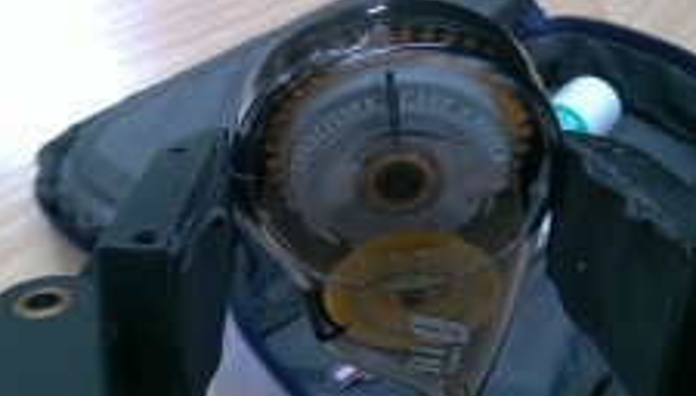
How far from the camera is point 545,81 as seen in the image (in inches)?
11.94

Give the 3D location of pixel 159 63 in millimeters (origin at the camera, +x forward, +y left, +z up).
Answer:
(312, 89, 63)

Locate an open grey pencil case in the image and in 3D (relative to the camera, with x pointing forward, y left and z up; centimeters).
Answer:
(660, 134), at (28.5, -13.1, 2.7)

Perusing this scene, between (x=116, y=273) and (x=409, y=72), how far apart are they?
46 millimetres

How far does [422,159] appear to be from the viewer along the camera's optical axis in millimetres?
94

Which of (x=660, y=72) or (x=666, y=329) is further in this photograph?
(x=660, y=72)

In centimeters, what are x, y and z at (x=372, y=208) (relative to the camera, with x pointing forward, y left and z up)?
(9.7, -0.3, -0.1)

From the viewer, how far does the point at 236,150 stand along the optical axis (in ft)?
0.32

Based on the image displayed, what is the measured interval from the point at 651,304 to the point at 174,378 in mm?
54

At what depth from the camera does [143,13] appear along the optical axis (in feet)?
1.11

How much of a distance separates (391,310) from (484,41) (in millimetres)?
42

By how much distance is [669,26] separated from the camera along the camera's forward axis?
0.36 meters

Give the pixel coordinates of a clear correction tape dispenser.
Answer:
(394,211)

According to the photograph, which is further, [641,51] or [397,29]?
[641,51]

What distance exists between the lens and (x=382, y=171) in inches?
3.73

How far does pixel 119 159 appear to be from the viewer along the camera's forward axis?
23.6 cm

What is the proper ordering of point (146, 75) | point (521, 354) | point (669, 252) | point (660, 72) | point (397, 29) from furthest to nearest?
point (146, 75) > point (660, 72) > point (521, 354) > point (397, 29) > point (669, 252)

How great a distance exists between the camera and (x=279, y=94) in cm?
9.4

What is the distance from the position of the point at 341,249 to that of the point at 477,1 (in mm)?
216
